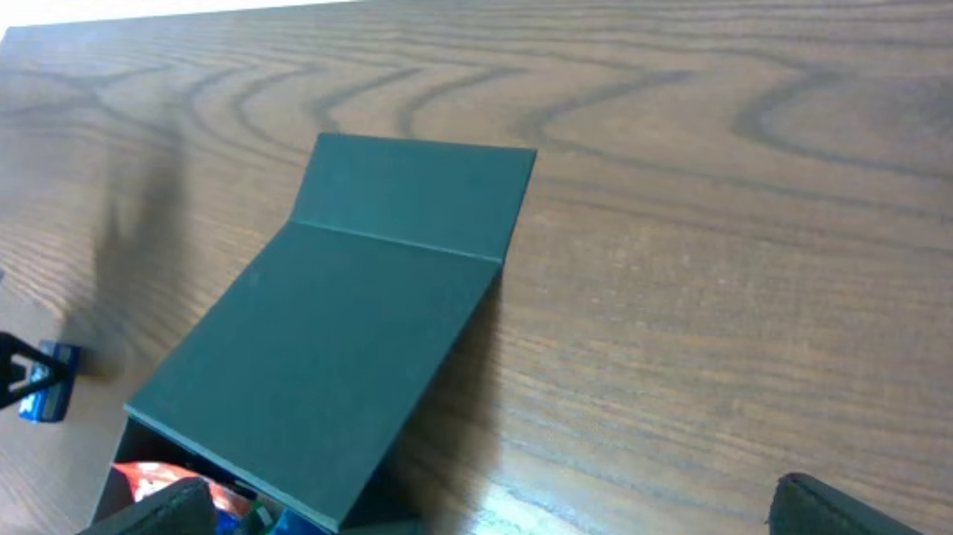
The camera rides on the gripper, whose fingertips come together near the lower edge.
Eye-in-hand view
(1) How far apart are the fingertips and the lid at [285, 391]?
Solution: approx. 28.0 cm
